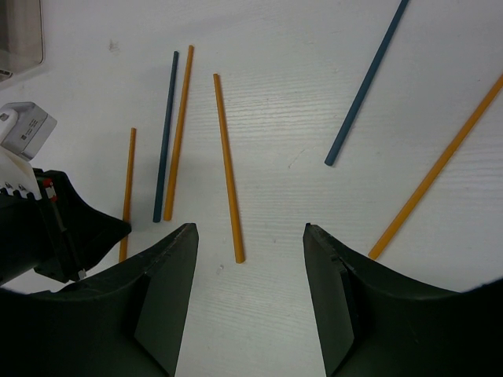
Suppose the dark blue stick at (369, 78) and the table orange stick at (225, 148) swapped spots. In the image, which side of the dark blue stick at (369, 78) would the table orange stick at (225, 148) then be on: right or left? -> right
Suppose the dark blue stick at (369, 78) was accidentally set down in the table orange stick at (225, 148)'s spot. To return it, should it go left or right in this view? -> right
